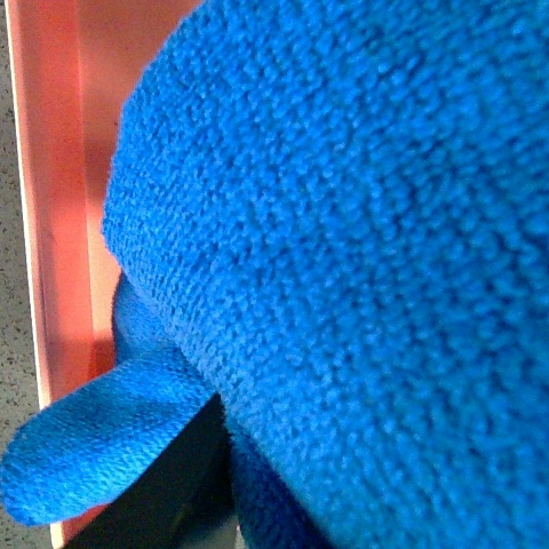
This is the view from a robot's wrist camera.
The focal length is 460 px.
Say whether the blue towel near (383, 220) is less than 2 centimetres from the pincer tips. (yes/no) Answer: No.
